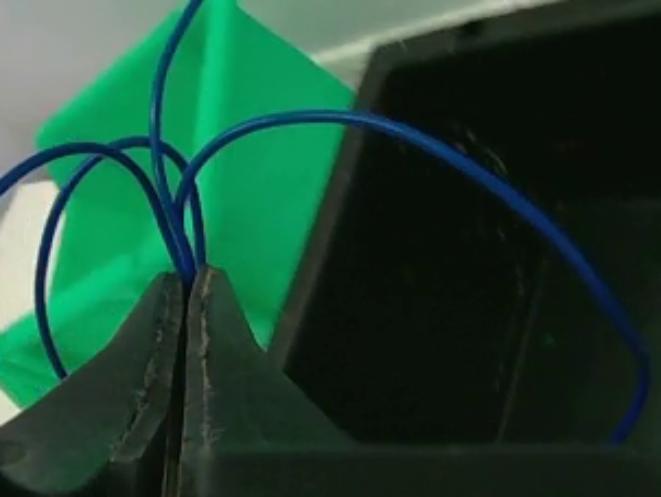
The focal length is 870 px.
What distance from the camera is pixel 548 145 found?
22.2 centimetres

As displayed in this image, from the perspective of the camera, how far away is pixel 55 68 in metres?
0.501

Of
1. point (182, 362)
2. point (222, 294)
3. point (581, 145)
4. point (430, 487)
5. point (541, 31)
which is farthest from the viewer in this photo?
point (581, 145)

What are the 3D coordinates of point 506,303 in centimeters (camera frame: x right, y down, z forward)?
(4.7, 1.4, 24.3)

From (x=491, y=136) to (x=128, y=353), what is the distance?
5.70 inches

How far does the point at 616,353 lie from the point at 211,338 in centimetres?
14.6

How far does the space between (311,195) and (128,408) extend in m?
0.222

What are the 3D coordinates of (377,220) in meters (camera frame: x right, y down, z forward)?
(0.011, -0.007, 0.212)

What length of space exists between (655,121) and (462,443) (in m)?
0.092

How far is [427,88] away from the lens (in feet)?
0.703

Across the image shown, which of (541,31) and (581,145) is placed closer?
(541,31)

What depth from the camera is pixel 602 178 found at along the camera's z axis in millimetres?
230

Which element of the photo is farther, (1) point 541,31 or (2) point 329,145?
(2) point 329,145

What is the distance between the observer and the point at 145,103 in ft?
1.167

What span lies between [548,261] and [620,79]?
0.075m

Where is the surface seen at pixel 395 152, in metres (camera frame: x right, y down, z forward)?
(0.015, -0.024, 0.216)

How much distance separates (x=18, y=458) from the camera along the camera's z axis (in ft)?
0.235

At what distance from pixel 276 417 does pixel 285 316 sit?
0.116 m

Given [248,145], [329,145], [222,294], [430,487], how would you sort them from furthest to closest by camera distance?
[329,145], [248,145], [222,294], [430,487]

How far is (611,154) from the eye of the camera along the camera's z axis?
219mm

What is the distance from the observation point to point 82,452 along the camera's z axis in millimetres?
75

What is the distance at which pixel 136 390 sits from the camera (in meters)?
0.092

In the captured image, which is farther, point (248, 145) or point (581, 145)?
point (248, 145)
